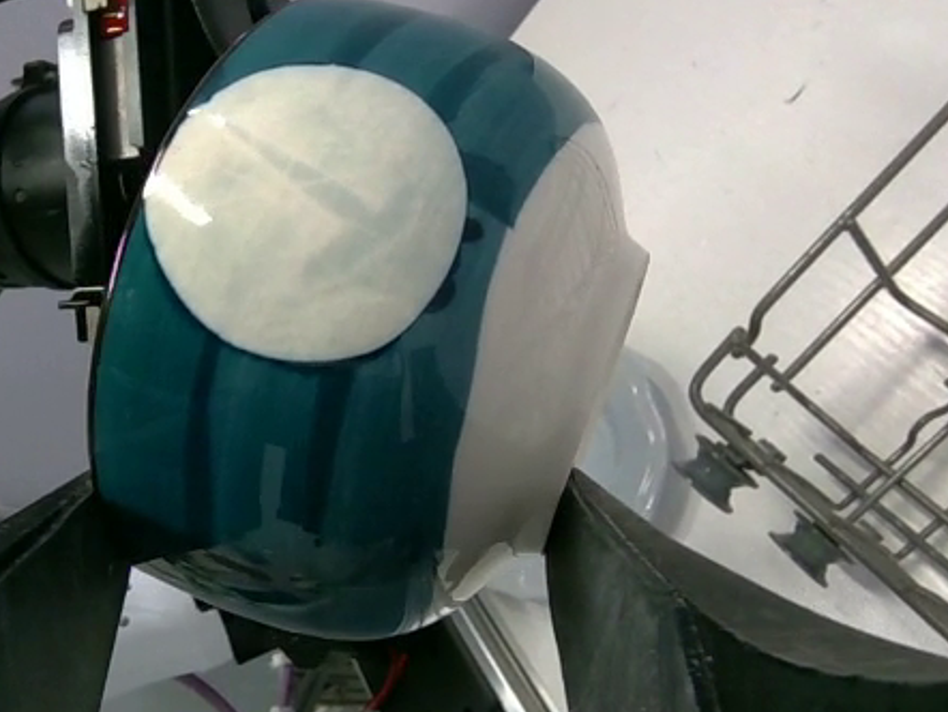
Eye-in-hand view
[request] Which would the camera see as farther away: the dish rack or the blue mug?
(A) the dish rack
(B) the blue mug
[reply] A
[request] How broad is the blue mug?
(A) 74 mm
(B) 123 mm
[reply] A
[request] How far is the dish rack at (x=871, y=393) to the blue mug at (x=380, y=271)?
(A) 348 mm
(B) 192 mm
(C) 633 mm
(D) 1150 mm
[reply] A
